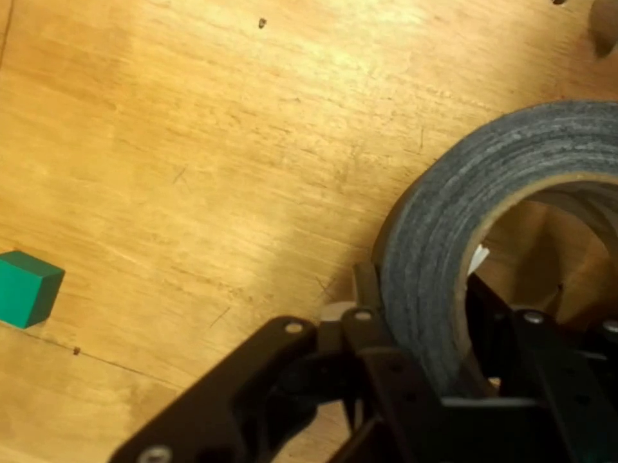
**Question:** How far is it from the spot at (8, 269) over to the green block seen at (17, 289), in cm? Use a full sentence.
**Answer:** The distance of the spot at (8, 269) from the green block seen at (17, 289) is about 1.2 cm.

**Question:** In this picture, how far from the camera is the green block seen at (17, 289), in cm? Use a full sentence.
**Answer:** The depth of the green block seen at (17, 289) is 27.1 cm.

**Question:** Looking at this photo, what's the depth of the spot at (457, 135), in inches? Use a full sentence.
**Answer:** The camera sees the spot at (457, 135) at a depth of 10.4 in.

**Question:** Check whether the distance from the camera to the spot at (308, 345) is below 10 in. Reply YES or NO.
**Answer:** YES

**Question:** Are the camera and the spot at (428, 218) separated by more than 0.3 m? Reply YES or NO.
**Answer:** NO

